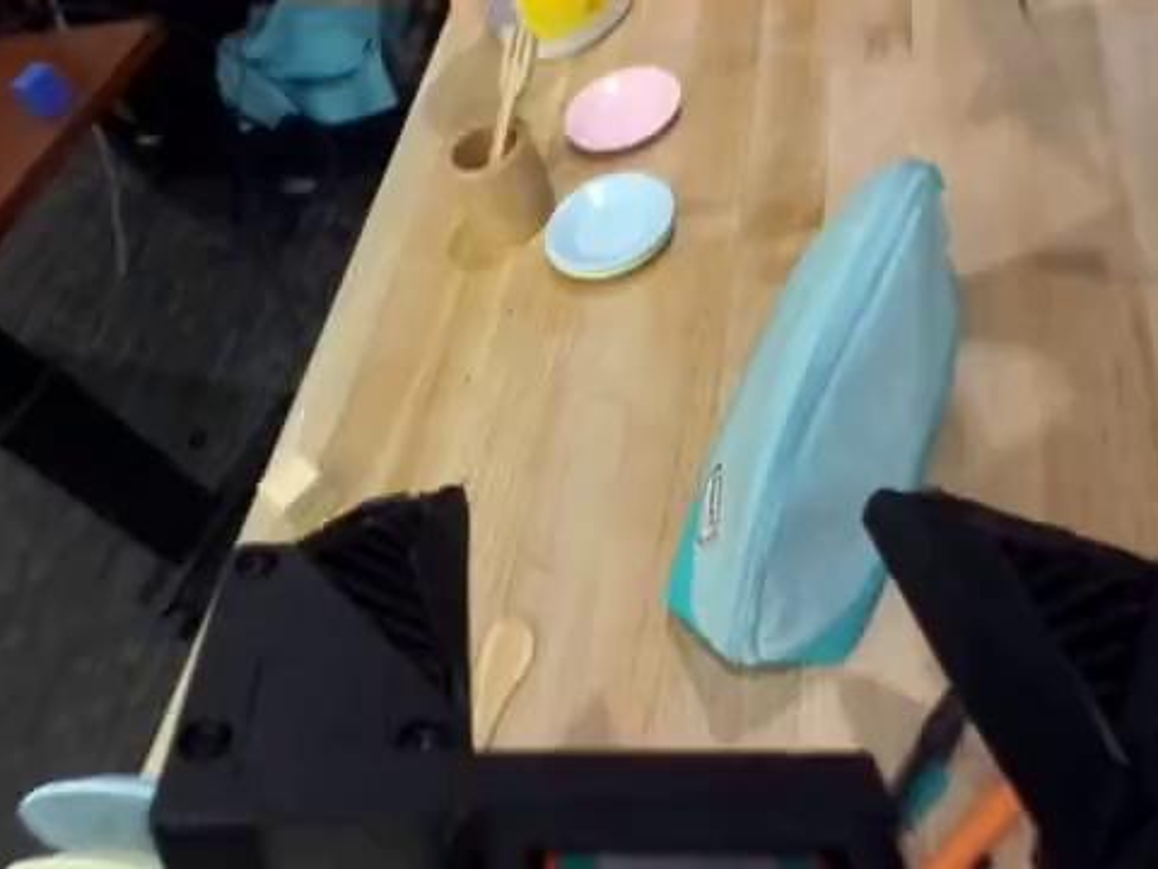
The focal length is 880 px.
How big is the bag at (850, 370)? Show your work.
Real size: about 21.9 cm
Edges: (741, 661), (929, 165)
Size in pixels = sqrt((929 - 741)^2 + (661 - 165)^2) = 530 px
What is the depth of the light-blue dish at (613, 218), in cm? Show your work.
Real size: about 7.6 cm
Edges: (548, 225), (671, 225)
Size in pixels = 671 - 548 = 123 px
Distance from the camera = focal length * real size / size in pixels = 880 * 7.6 / 123 = 54.4 cm
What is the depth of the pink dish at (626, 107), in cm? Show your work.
Real size: about 7.8 cm
Edges: (568, 136), (676, 82)
Size in pixels = sqrt((676 - 568)^2 + (136 - 82)^2) = 121 px
Distance from the camera = focal length * real size / size in pixels = 880 * 7.8 / 121 = 56.7 cm
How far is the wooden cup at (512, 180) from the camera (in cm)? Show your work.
Real size: about 5.3 cm
Edges: (462, 196), (543, 171)
Size in pixels = sqrt((543 - 462)^2 + (196 - 171)^2) = 85 px
Distance from the camera = focal length * real size / size in pixels = 880 * 5.3 / 85 = 54.9 cm
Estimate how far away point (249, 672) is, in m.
0.15
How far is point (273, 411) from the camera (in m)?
1.86
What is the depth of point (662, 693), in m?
0.38
